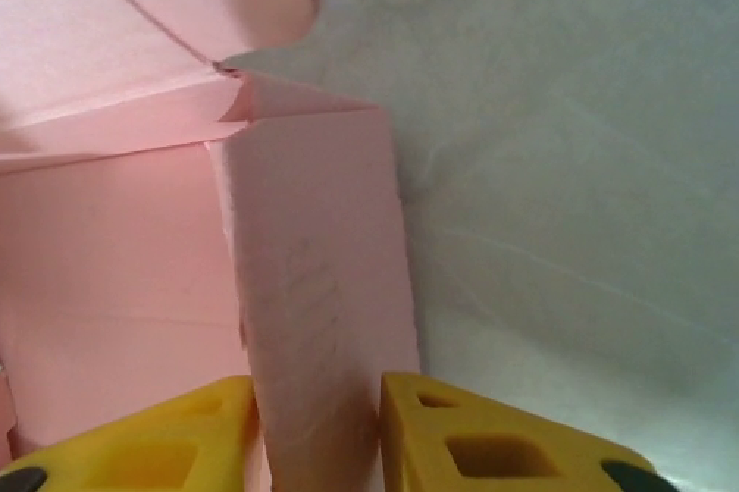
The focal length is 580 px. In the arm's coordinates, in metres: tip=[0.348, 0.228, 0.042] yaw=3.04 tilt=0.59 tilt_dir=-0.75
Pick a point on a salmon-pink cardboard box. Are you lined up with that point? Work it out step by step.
Salmon-pink cardboard box: pixel (150, 222)
Where the gripper would land: (383, 345)
Error right in the picture ≈ -0.059 m
Error up in the picture ≈ 0.022 m
Picture right, in the arm's axes = (cos(yaw), sin(yaw)) = (cos(3.04), sin(3.04)) = (-0.995, 0.101)
Picture up, in the arm's axes = (-sin(yaw), cos(yaw)) = (-0.101, -0.995)
Move = error right × picture right + error up × picture up = -0.059 × (-0.995, 0.101) + 0.022 × (-0.101, -0.995) = (0.056, -0.028) m
New position = tip + move = (0.348, 0.228) + (0.056, -0.028) = (0.404, 0.200) m
Length of the move = √(0.056² + (-0.028)²) = 0.063 m
Lined up (within 0.02 m)? 0.063 ≥ 0.02, so no
